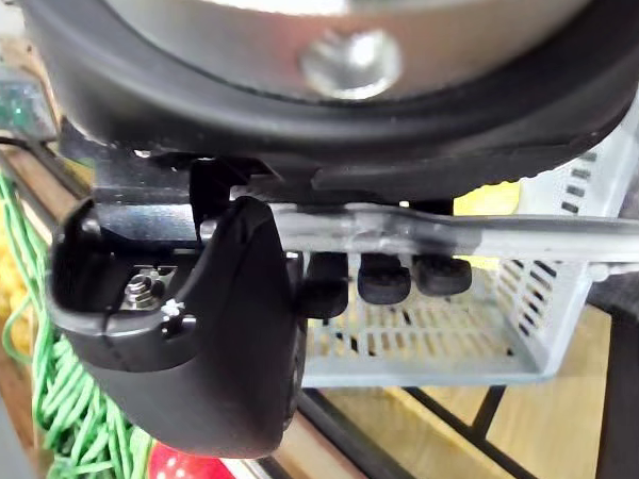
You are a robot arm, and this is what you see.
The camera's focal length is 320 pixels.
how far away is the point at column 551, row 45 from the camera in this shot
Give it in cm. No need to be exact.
4 cm or so.
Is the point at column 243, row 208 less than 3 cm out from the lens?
no
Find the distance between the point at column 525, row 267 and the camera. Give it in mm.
Somewhere near 248 mm.
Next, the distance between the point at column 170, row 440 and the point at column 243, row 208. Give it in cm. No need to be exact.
roughly 5 cm
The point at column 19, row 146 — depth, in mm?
Estimated at 389 mm.
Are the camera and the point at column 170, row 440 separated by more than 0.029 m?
yes
